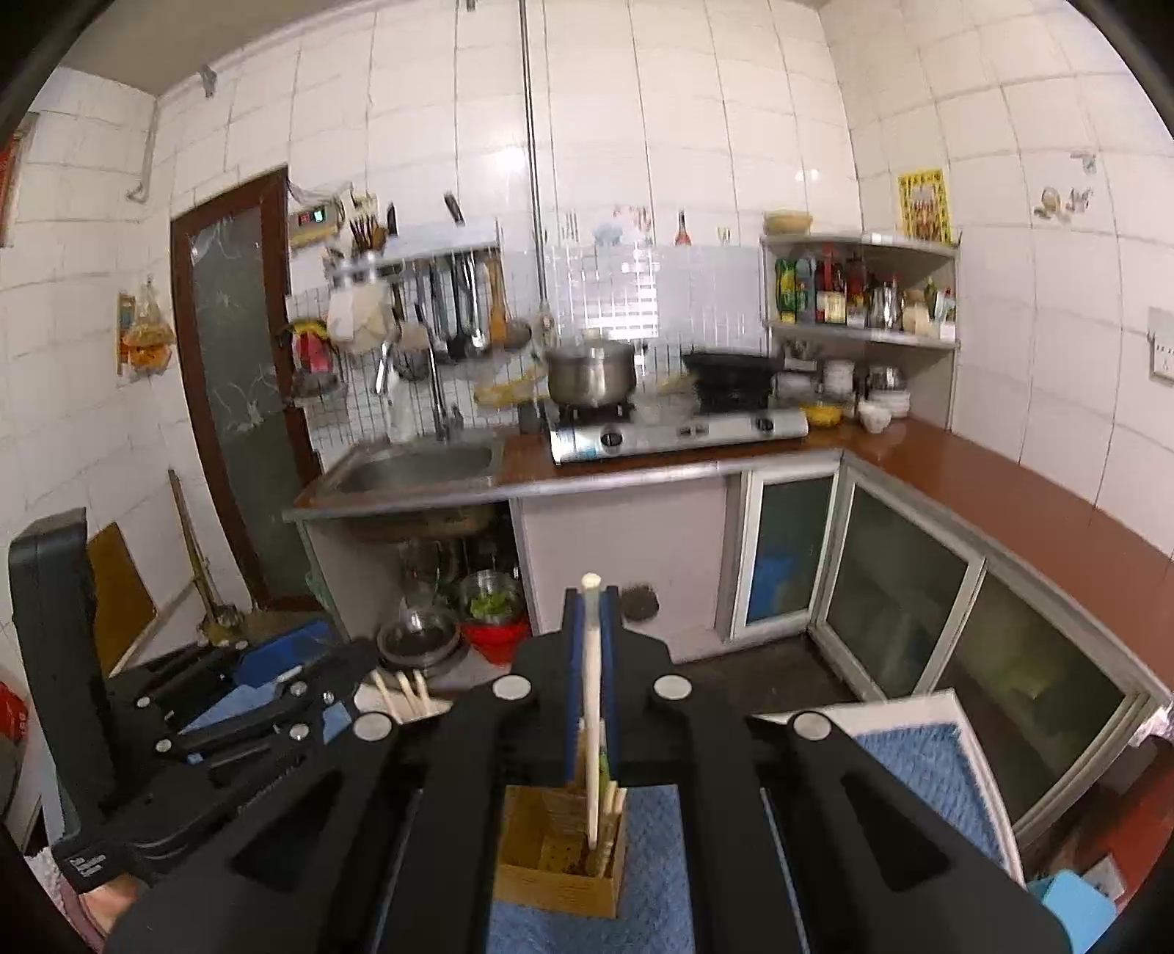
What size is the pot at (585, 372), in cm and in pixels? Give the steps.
Physical size ≈ 23.5 cm
Opposite edges: (548, 378), (635, 370)
Size in pixels = sqrt((635 - 548)^2 + (378 - 370)^2) = 87 px
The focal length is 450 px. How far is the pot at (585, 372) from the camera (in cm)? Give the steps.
Distance = focal length * physical size / size in pixels = 450 * 23.5 / 87 = 121.6 cm
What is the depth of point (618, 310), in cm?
148.0
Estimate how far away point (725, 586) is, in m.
1.305
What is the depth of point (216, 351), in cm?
131.2
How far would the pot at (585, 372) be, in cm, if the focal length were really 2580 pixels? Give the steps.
Distance = focal length * physical size / size in pixels = 2580 * 23.5 / 87 = 696.9 cm
